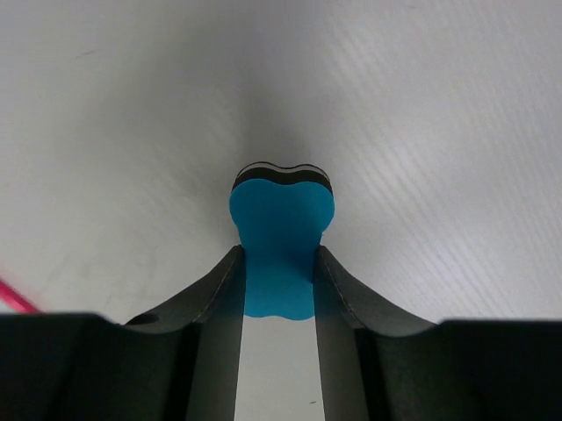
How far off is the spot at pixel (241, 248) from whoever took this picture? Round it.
6 inches
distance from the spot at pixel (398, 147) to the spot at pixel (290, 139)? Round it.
2 inches
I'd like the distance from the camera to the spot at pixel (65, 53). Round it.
6 inches
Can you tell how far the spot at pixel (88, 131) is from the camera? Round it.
6 inches
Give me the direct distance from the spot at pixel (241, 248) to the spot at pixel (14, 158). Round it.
5 inches
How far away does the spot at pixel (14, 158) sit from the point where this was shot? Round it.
7 inches
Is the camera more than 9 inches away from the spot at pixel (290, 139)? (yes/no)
no
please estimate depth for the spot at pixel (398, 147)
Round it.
6 inches
